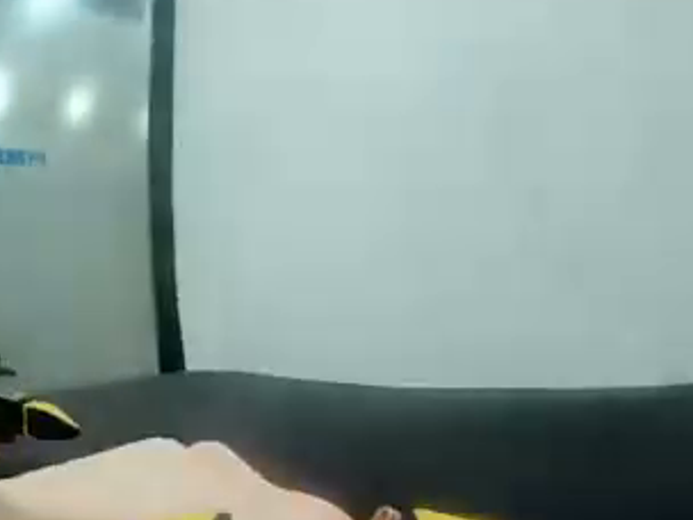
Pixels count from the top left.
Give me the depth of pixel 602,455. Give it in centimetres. About 31.5 cm.
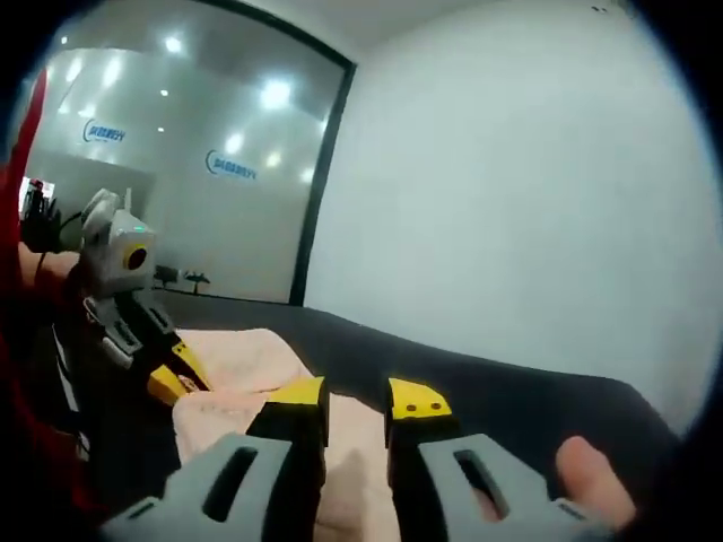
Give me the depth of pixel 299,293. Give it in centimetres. About 111.6 cm.
